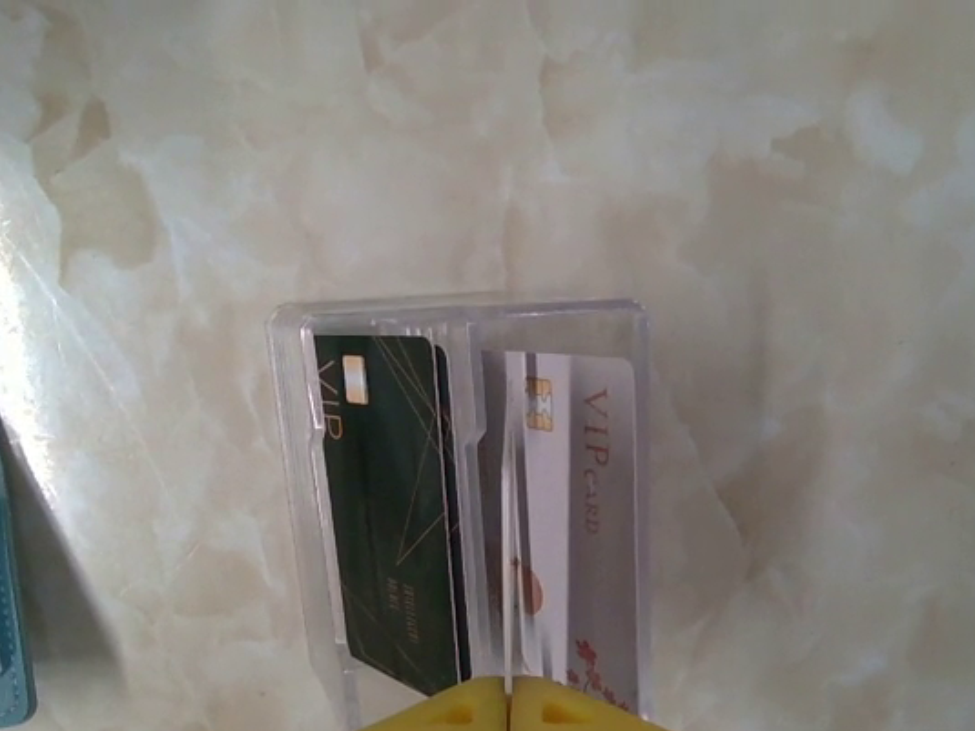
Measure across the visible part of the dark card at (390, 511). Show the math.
Real size ~ 8.5 cm
Endpoints: (377, 334), (404, 683)
Size in the image = sqrt((404 - 377)**2 + (683 - 334)**2) = 350 px
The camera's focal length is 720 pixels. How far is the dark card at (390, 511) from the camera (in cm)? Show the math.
Depth = focal length * real size / size in the image = 720 * 8.5 / 350 = 17.5 cm
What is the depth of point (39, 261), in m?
0.179
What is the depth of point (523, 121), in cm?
18.2
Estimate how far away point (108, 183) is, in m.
0.177
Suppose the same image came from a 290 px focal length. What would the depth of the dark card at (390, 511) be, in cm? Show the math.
Depth = focal length * real size / size in the image = 290 * 8.5 / 350 = 7.0 cm
